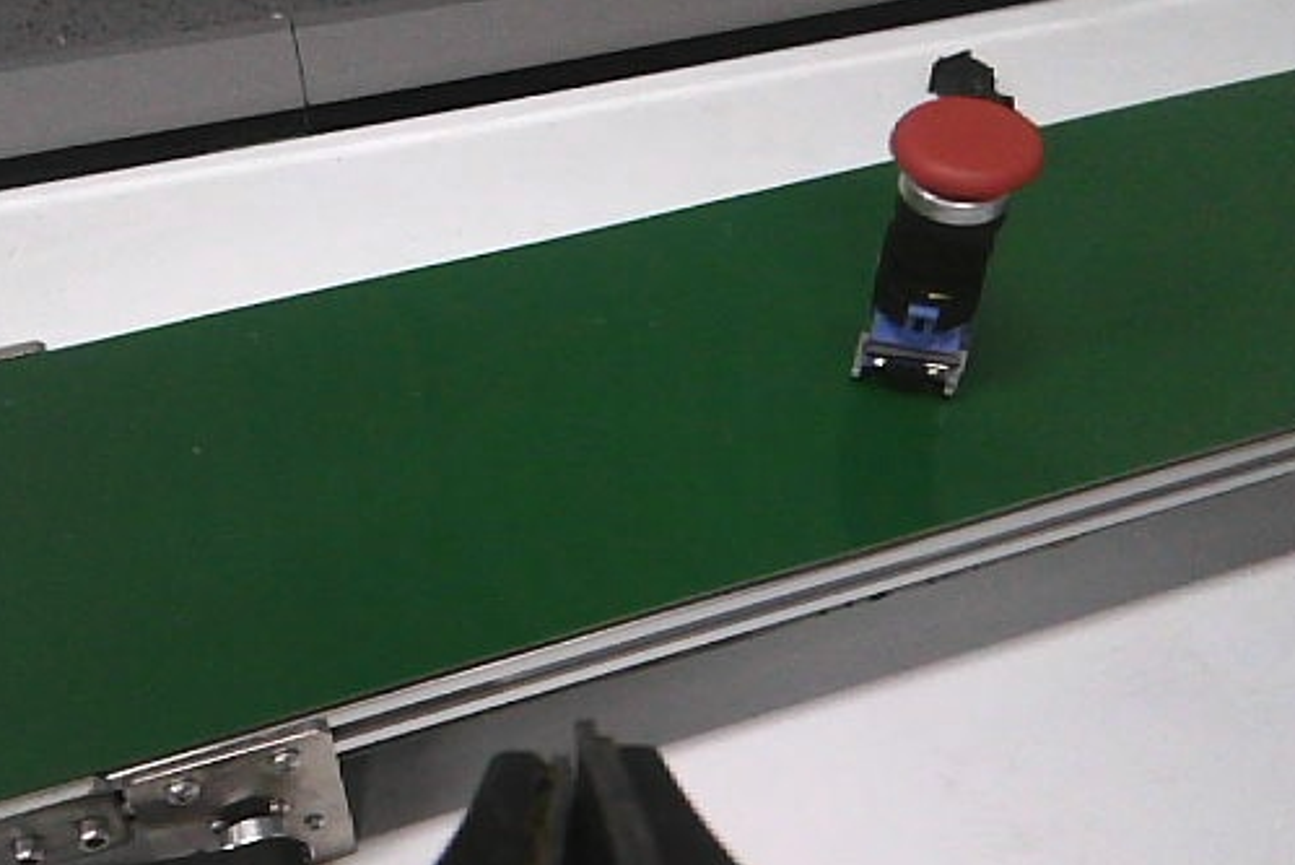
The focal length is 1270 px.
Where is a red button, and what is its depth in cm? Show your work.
Pixel: (966, 146)
Edge pixels: (891, 149), (1041, 149)
Apparent size = 1041 - 891 = 150 px
Actual size ≈ 3.6 cm
Distance = focal length · actual size / apparent size = 1270 · 3.6 / 150 = 30.5 cm
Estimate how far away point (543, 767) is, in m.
0.117
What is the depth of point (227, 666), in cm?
31.8
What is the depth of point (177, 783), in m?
0.304
